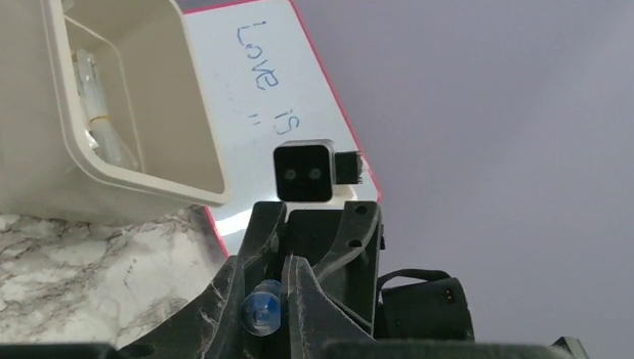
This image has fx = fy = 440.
pixel [86, 275] camera range: 17.6 inches
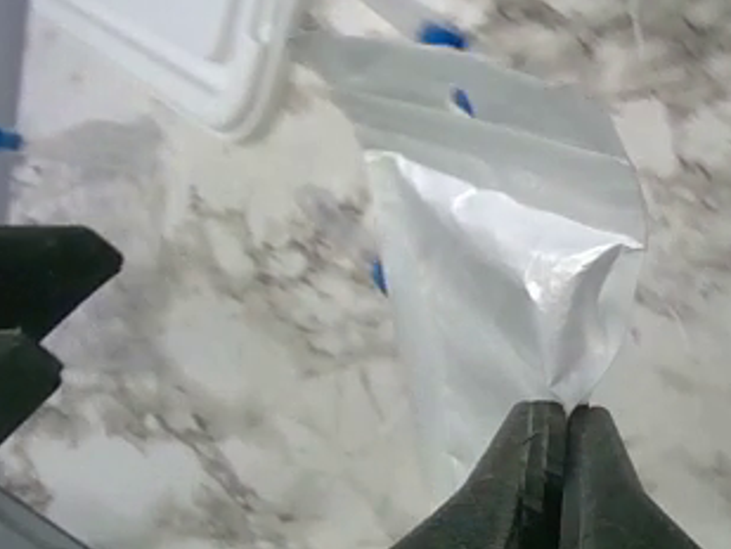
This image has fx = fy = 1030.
pixel [325, 247] camera range: 19.0 inches
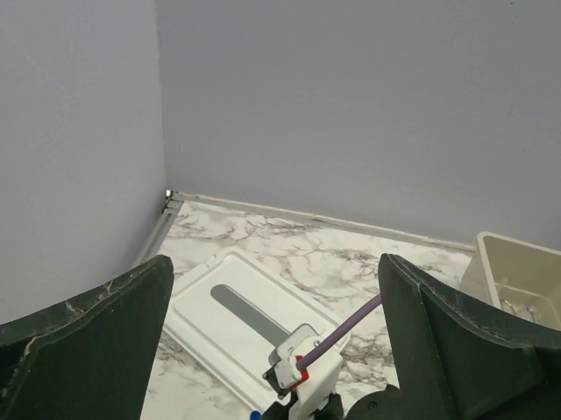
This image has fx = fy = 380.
pixel [87, 148] camera range: 20.4 inches
